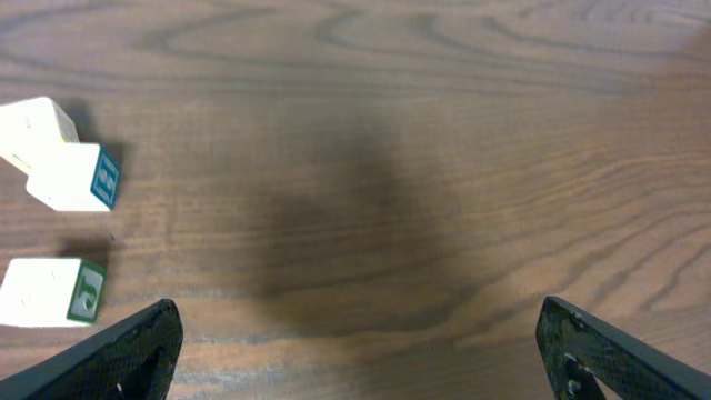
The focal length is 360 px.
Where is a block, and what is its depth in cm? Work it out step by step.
Location: (52, 287)
Edges: (52, 258), (52, 326)
Apparent size = 326 − 258 = 68 px
Actual size ≈ 3.3 cm
Distance from the camera = focal length × actual size ÷ apparent size = 360 × 3.3 ÷ 68 = 17.5 cm
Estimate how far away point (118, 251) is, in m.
0.212
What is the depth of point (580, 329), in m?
0.078
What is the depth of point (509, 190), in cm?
27.8
